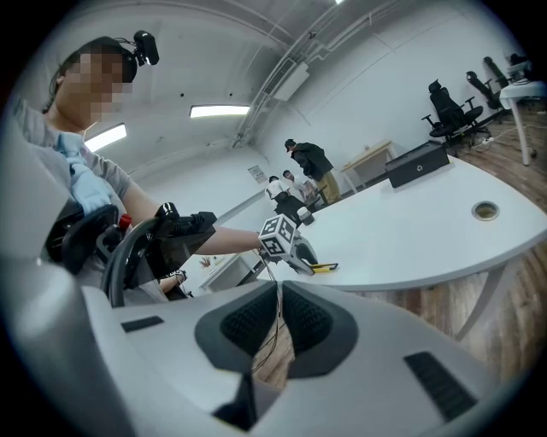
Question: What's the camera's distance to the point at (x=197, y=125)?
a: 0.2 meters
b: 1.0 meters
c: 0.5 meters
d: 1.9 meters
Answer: d

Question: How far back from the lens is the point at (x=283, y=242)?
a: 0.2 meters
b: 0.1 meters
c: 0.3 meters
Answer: c

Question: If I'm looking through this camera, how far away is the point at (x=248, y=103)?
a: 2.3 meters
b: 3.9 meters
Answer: a

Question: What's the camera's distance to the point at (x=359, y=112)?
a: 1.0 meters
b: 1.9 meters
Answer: b

